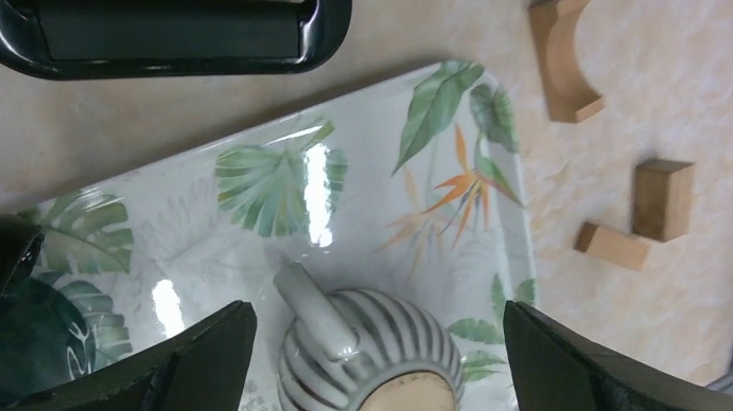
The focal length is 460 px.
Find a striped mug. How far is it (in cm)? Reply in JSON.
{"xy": [371, 380], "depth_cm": 21.3}
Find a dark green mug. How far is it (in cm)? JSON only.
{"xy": [5, 334], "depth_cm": 16.2}
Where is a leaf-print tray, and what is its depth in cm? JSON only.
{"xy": [368, 185], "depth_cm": 26.6}
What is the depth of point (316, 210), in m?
0.256
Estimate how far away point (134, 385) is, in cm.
8.1
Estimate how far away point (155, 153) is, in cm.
21.8
